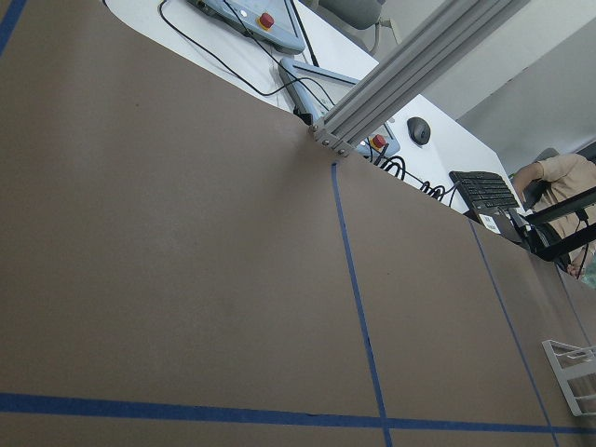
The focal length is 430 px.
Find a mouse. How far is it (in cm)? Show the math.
Position in the image: (419, 129)
Edges: (415, 116), (424, 144)
Size in pixels = √((424 - 415)² + (144 - 116)²) = 29 px
Real size ≈ 8.6 cm
Distance = focal length · real size / size in pixels = 430 · 8.6 / 29 = 127.5 cm
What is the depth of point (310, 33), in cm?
110.2
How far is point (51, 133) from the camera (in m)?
0.348
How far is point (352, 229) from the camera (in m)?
0.570
